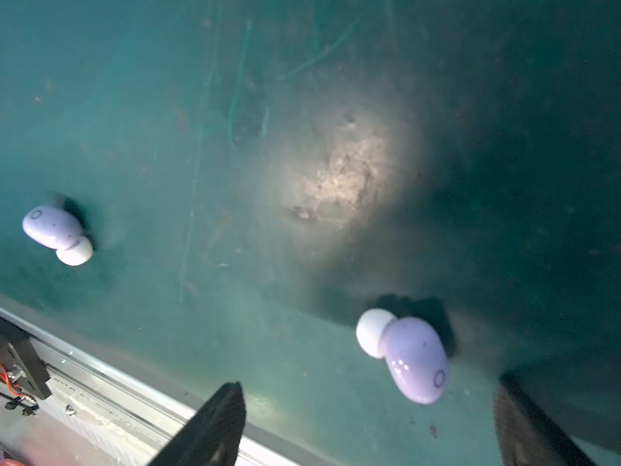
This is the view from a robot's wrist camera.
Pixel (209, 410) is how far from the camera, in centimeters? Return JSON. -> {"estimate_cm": 8.6}
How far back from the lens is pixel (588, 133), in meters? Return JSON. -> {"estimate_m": 0.053}
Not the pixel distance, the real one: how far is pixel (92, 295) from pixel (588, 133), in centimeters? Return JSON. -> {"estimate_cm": 22.8}
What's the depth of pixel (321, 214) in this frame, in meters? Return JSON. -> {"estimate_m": 0.095}
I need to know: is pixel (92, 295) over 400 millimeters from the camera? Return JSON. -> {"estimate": false}
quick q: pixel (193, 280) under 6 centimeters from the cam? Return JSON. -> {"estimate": false}
